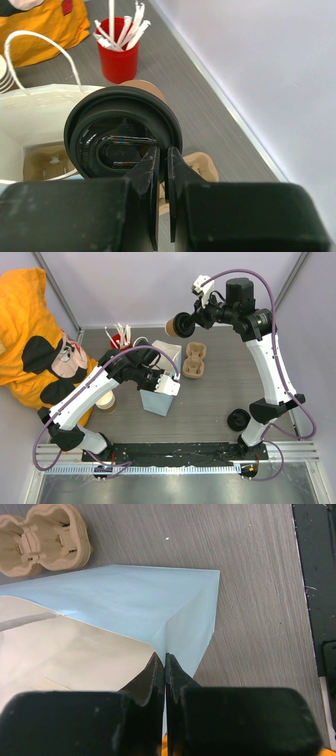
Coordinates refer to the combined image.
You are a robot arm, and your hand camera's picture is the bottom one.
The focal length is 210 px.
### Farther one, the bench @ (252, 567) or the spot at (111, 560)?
Looks like the spot at (111, 560).

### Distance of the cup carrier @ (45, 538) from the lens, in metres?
Somewhere near 0.372 m.

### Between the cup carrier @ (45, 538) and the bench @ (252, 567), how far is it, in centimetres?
Straight line: 37.2 cm.

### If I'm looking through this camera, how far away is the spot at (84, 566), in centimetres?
I'd estimate 42.6 cm.

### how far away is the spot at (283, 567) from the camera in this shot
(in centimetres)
Roughly 32.7 cm.

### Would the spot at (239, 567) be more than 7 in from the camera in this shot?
Yes

